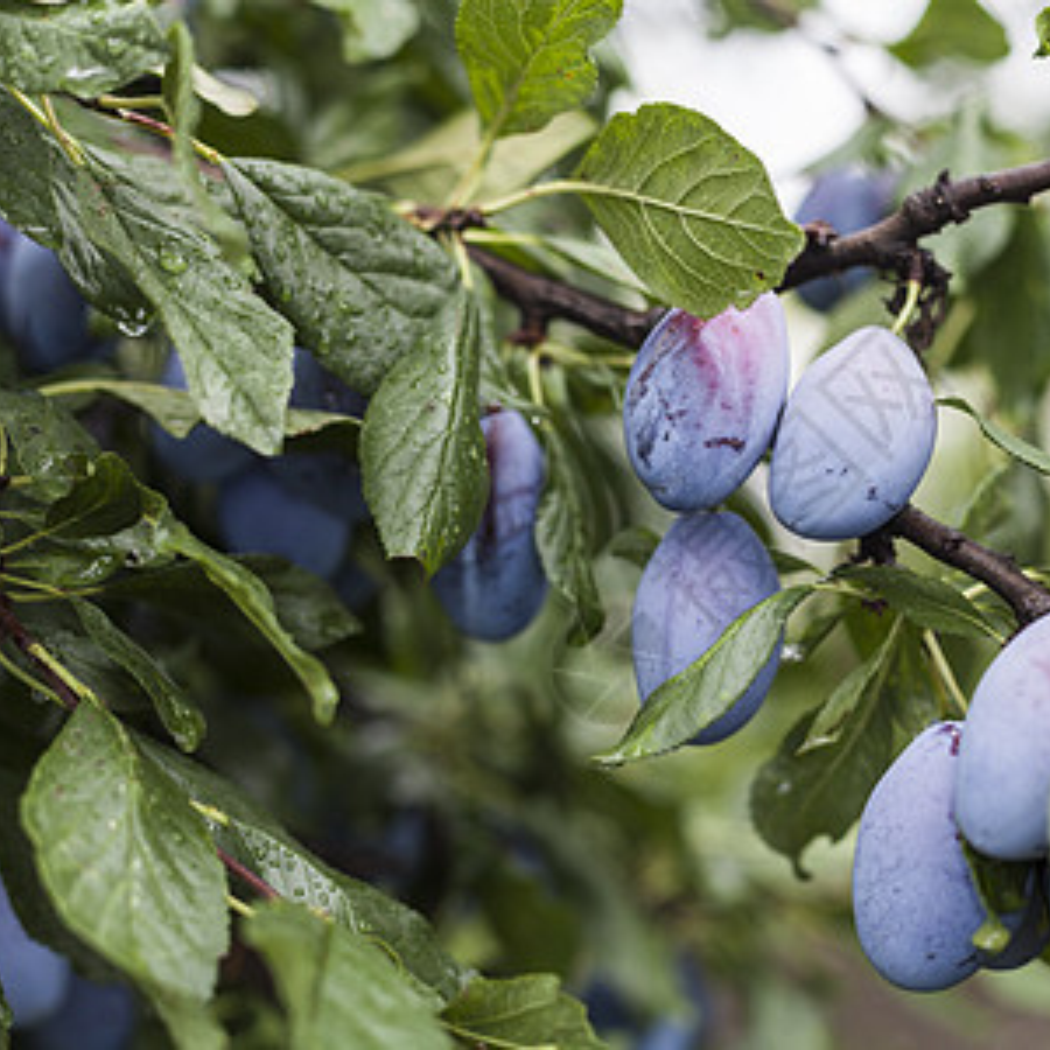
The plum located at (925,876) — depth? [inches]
15 in.
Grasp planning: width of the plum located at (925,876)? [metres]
0.03 m.
